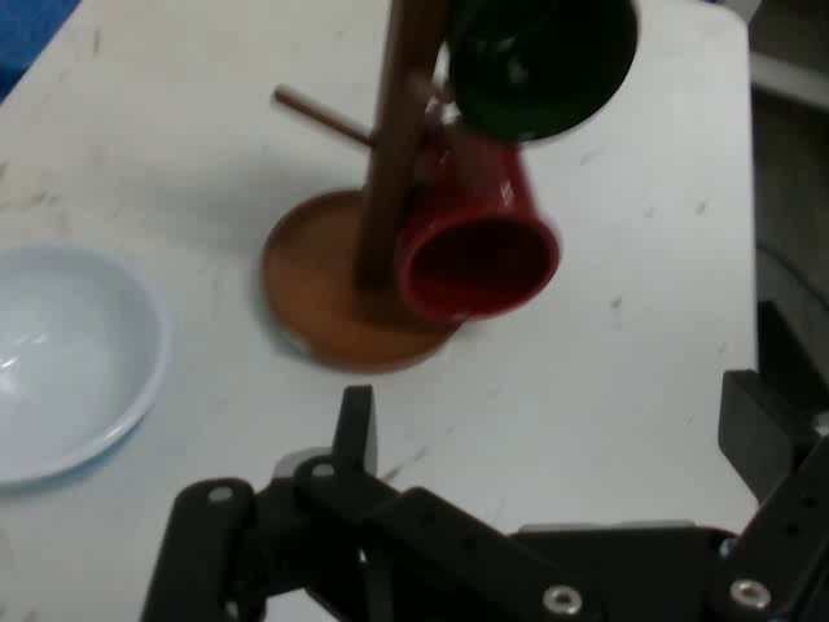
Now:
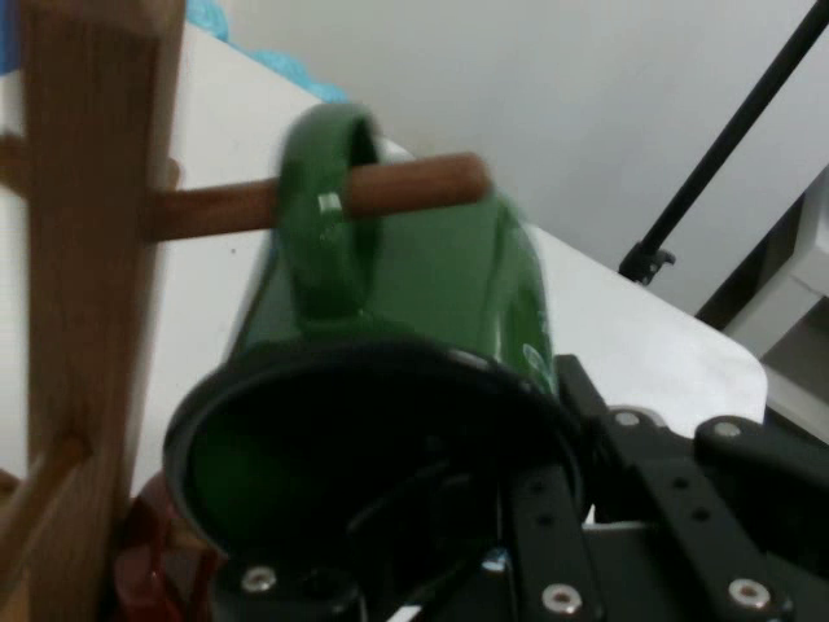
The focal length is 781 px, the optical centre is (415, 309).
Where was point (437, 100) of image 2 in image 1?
out of view
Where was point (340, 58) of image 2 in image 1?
out of view
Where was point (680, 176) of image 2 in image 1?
out of view
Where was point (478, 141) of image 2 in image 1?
out of view
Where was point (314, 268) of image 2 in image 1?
out of view
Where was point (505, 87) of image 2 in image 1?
out of view
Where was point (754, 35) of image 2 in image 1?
out of view
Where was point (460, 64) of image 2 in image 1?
out of view
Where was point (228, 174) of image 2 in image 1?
out of view
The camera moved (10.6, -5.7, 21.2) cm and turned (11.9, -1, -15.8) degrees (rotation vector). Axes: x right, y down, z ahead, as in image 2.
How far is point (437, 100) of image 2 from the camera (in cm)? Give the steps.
Same point in image 1: out of view, so can't triangulate
Depth by eye ~ 105.4 cm
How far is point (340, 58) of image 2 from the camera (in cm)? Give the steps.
Same point in image 1: out of view, so can't triangulate
Depth by eye ~ 105.3 cm
